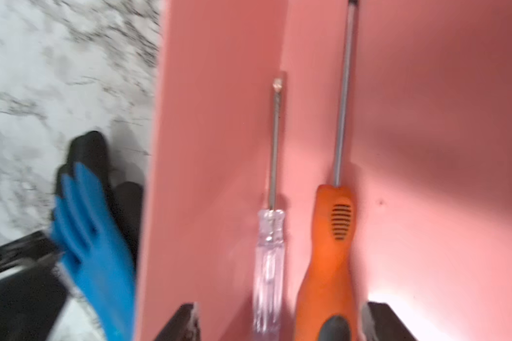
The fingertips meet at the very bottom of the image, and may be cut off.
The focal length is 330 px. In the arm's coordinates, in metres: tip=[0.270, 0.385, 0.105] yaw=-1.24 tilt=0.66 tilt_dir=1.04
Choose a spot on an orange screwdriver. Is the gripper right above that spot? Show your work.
Orange screwdriver: at (326, 310)
Where the gripper would land: (340, 258)
Gap right in the picture ≈ -0.004 m
Gap up in the picture ≈ -0.021 m
Picture right, in the arm's axes = (cos(yaw), sin(yaw)) = (cos(-1.24), sin(-1.24)) = (0.325, -0.946)
Picture up, in the arm's axes = (-sin(yaw), cos(yaw)) = (0.946, 0.325)
Move = gap right × picture right + gap up × picture up = -0.004 × (0.325, -0.946) + (-0.021) × (0.946, 0.325) = (-0.021, -0.003) m
New position = tip + move = (0.270, 0.385) + (-0.021, -0.003) = (0.249, 0.382) m
Distance to move = √((-0.021)² + (-0.003)²) = 0.021 m
Lined up (within 0.02 m)? 0.021 ≥ 0.02, so no
